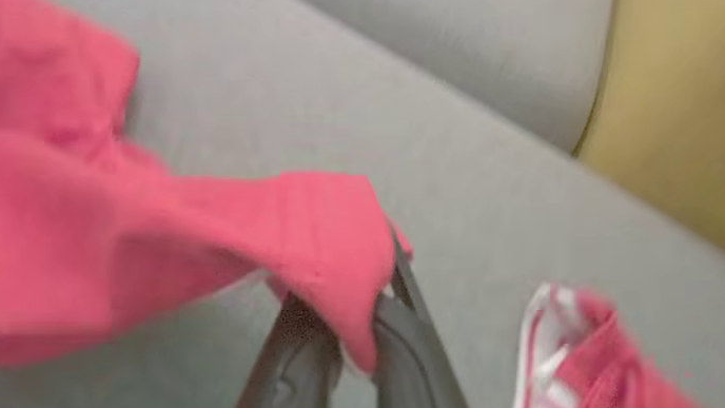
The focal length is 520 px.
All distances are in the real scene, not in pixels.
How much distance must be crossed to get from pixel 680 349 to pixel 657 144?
23.4cm

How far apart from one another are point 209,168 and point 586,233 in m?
0.25

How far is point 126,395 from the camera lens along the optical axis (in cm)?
19.7

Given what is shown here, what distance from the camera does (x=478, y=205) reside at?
0.32 metres

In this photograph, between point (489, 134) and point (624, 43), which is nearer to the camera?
point (489, 134)

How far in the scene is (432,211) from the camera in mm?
306

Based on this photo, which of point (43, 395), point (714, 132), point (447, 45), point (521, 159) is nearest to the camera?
point (43, 395)

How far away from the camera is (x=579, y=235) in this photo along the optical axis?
34.7 cm

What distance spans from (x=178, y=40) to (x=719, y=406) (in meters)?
0.39

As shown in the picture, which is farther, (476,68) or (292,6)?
(476,68)

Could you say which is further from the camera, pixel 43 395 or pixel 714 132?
pixel 714 132

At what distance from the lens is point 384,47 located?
1.781 ft

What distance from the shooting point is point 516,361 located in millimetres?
262

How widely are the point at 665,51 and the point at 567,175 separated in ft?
0.75

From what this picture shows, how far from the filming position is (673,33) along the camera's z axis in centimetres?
52.1

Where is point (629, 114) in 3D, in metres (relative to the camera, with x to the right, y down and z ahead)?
(0.270, -0.091, 0.528)

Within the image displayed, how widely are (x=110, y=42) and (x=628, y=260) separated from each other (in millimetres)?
345

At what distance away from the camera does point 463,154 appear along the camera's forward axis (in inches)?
13.94

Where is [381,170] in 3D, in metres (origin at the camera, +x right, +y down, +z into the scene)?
(0.011, -0.020, 0.311)

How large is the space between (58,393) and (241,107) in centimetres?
17.7

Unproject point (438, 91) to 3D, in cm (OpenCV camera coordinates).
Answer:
(6.0, -8.9, 40.7)

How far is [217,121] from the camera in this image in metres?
0.29

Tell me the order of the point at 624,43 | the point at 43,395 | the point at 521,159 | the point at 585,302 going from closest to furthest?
the point at 43,395
the point at 585,302
the point at 521,159
the point at 624,43
